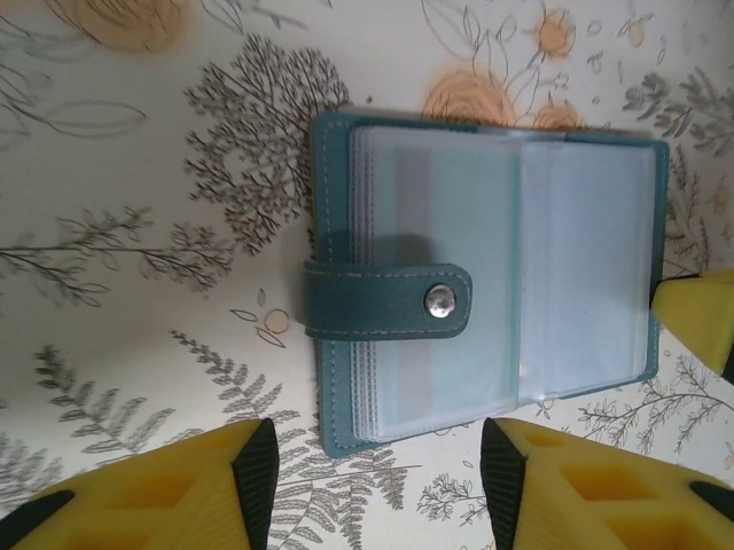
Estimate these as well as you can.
the snap @ (438, 299) / the cloudy sleeves @ (574, 265) distance ... 7.3 centimetres.
range to the strap @ (367, 301) ... 12.1 centimetres.
the surface at (695, 453) → the strap @ (367, 301) length ... 22.8 centimetres.
